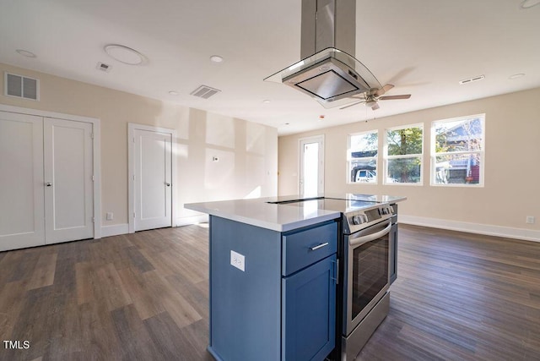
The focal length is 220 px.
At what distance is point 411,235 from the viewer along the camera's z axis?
412cm

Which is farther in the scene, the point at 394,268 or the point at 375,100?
the point at 375,100

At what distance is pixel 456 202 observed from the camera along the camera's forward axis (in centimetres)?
455

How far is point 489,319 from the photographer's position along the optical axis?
1.73 metres

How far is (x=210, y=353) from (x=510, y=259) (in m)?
3.89

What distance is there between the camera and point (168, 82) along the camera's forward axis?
11.7 ft

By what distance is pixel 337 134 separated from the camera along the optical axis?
21.4 ft

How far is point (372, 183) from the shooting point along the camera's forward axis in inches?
228

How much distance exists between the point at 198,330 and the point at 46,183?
3.56 m

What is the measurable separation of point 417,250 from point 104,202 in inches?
205

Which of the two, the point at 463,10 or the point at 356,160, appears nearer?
the point at 463,10

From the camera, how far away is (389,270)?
1.83m

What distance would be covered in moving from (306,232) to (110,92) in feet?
14.7

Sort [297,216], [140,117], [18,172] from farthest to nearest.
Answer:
1. [140,117]
2. [18,172]
3. [297,216]

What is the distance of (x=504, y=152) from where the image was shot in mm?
4059

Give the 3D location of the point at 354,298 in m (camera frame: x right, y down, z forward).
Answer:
(0.52, 0.73, 1.35)

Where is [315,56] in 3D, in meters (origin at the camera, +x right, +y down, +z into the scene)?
(0.31, -0.83, 1.47)

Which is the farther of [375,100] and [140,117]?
[140,117]

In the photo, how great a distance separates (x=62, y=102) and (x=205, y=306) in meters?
3.90

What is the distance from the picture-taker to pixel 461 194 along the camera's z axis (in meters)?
4.49

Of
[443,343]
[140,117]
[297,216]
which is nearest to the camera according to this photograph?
[297,216]

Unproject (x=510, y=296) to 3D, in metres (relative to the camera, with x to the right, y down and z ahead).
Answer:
(2.25, 1.08, 2.05)

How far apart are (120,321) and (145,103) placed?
387 cm
